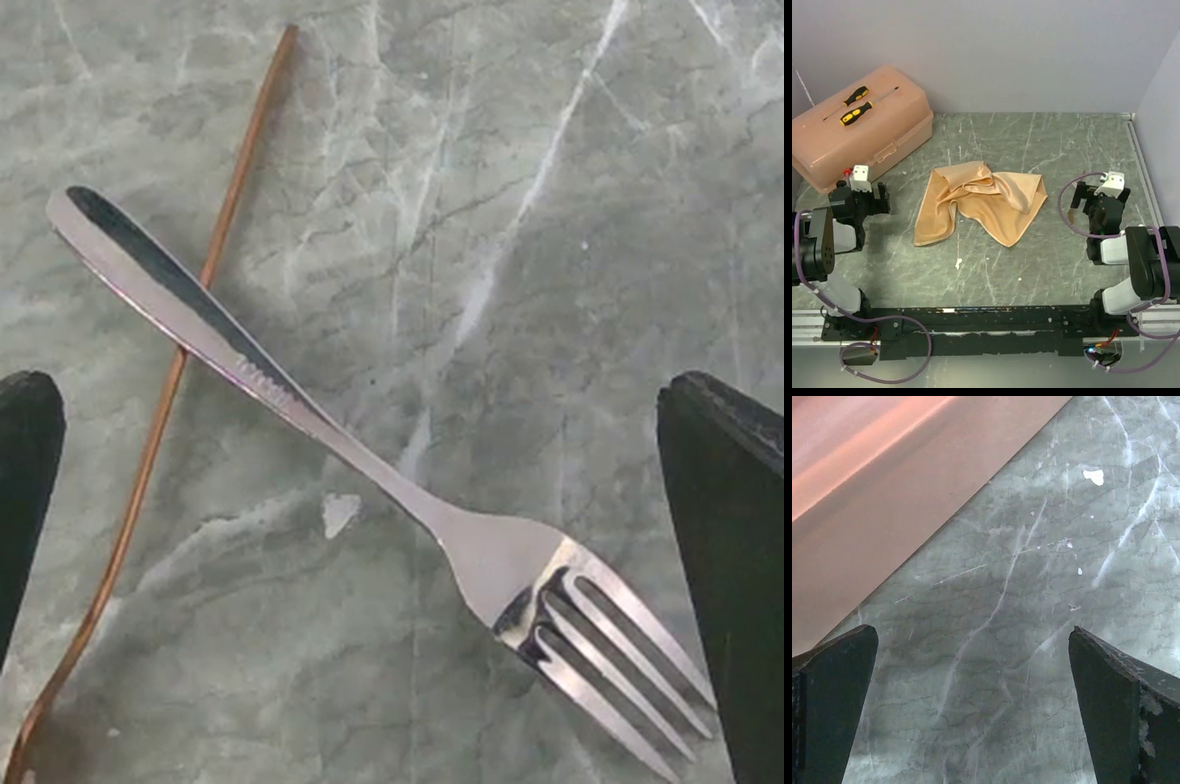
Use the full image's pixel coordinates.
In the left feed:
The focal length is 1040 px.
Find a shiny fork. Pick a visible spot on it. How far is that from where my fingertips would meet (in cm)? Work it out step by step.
Where the fingertips would meet: pixel (358, 396), depth ≈ 14.9 cm
Shiny fork: pixel (372, 463), depth ≈ 20.3 cm
Ahead = object depth - fingertip depth = 20.3 - 14.9 = 5.4 cm
Right of the fingertips ≈ 0.0 cm
Down from the fingertips ≈ 2.0 cm
Straight-line distance = sqrt(ahead^2 + right^2 + down^2) = sqrt(5.4^2 + 0.0^2 + 2.0^2) = 5.8 cm
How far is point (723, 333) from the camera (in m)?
0.23
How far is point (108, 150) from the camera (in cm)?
24.8
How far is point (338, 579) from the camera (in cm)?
20.2
